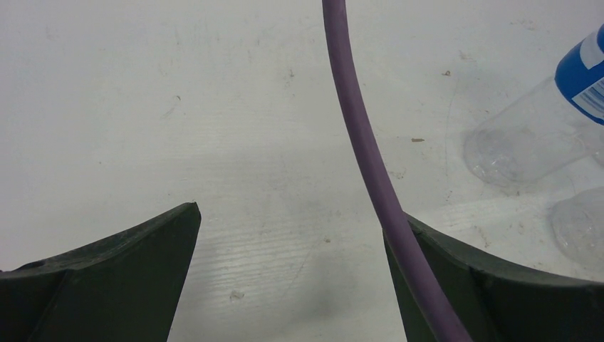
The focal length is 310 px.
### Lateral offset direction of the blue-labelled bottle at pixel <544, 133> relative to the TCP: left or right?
right

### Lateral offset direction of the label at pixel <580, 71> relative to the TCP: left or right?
right

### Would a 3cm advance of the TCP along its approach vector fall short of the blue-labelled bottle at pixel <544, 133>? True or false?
True.

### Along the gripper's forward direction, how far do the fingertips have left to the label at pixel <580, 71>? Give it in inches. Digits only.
3.0

